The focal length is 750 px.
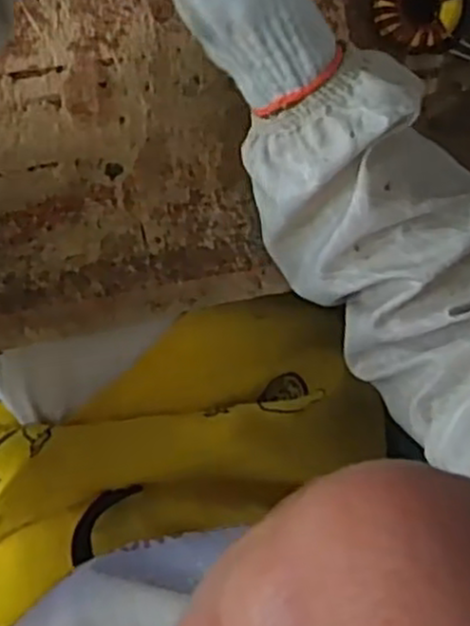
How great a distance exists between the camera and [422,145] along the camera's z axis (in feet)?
1.234

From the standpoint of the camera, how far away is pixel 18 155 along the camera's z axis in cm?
40.1

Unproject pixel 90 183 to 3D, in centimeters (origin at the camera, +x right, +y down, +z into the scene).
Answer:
(-8.0, -7.2, 40.9)

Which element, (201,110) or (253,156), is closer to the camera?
(253,156)

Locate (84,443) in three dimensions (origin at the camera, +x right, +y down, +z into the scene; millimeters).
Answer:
(-86, 73, 444)

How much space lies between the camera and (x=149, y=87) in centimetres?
40.5

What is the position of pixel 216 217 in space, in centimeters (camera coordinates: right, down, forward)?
(-1.1, -5.5, 42.1)

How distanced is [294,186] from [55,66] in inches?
5.97

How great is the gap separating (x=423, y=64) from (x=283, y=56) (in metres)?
0.145

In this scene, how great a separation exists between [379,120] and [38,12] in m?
0.197

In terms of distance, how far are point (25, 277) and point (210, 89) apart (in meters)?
0.146

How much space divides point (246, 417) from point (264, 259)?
94mm

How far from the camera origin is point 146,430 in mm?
440

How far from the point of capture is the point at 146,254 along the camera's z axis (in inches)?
16.52

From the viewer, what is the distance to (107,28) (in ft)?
1.302

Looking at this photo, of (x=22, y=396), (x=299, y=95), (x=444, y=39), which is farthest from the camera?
(x=22, y=396)

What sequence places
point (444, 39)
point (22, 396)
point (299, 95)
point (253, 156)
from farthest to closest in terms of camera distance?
point (22, 396) → point (444, 39) → point (253, 156) → point (299, 95)

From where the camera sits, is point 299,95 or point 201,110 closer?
point 299,95

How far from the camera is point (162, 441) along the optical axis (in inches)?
17.36

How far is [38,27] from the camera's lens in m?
0.391

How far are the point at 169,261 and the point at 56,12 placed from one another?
14.9 centimetres

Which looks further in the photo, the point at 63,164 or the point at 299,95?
the point at 63,164

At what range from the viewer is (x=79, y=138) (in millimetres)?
403
